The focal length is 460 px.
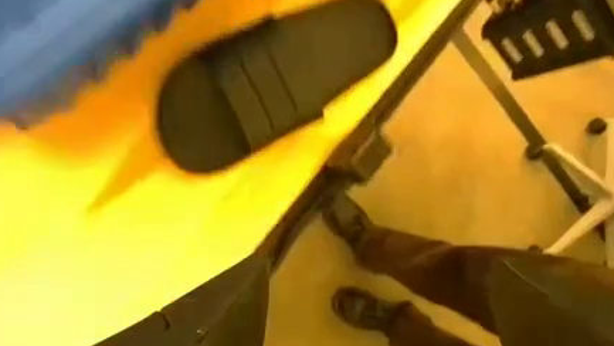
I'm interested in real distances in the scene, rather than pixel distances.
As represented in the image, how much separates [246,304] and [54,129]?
1.061 feet

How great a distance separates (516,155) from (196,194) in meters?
1.478

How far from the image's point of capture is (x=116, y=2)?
7.44 inches

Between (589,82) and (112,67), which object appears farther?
(589,82)

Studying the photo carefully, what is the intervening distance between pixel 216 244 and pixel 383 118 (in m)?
0.206

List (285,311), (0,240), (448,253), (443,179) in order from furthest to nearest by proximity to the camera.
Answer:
(443,179), (285,311), (448,253), (0,240)

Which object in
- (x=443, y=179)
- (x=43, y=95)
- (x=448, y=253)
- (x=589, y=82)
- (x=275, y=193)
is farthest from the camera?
(x=589, y=82)

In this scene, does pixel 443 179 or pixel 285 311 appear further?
pixel 443 179

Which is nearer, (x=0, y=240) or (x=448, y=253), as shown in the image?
(x=0, y=240)

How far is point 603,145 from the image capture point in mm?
1670

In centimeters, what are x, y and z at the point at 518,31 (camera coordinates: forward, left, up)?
(69.4, -32.7, 21.8)

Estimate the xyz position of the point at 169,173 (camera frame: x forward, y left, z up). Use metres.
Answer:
(0.384, 0.110, -0.001)

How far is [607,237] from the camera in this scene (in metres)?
1.650

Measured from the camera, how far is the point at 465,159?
1509 millimetres

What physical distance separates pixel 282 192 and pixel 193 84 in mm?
121

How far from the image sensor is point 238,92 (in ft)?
1.204

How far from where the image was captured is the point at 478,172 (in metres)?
1.530

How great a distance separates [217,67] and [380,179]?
1.065 m

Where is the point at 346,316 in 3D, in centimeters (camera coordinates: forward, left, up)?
(127.7, -11.4, -40.8)

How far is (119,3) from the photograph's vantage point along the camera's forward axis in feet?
0.622

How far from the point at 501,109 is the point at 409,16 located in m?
1.240

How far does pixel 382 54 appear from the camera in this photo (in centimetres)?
45.0

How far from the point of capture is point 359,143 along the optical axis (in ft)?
1.340
